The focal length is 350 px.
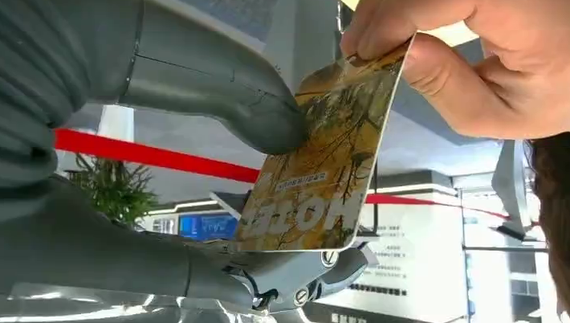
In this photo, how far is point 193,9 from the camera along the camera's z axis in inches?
66.12

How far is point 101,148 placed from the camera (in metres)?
0.815

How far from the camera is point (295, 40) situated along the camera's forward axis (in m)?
1.149

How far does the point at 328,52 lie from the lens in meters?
1.267

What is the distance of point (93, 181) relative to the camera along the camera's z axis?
250.0 cm
